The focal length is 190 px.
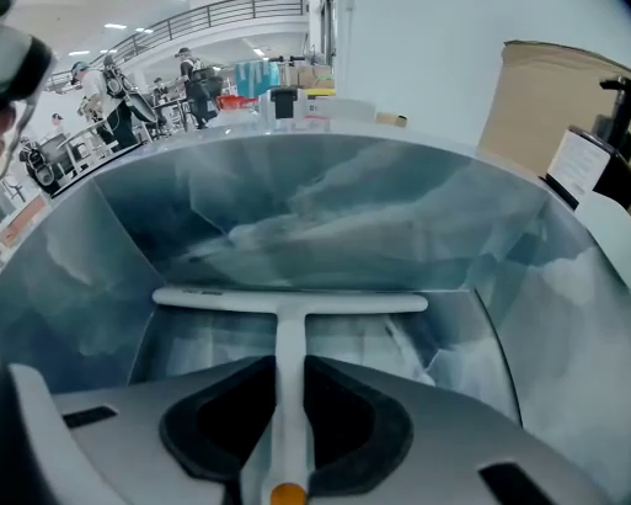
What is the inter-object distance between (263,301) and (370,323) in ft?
0.29

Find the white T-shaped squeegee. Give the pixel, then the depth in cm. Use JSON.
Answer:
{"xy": [289, 301], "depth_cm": 13.8}

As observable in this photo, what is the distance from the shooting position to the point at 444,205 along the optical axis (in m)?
0.10

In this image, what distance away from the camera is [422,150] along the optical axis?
0.08 meters

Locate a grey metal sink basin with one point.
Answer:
[495,243]

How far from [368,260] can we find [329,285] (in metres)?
0.04

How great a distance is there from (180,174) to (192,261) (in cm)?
7.1

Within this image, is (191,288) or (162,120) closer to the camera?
(191,288)

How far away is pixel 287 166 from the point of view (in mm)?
85

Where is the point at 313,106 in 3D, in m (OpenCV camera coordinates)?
(0.002, -0.756, 0.839)

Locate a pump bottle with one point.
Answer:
[618, 106]

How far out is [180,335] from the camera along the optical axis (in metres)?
0.12

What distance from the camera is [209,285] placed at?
0.14 metres

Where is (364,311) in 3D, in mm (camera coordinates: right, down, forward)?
(40, 47, 144)

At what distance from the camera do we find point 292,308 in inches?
5.40

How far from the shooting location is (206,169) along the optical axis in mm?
81

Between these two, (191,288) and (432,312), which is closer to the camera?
(191,288)

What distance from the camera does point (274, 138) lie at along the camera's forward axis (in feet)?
0.25

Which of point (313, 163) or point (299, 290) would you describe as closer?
point (313, 163)

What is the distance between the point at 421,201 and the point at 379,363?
11.9cm
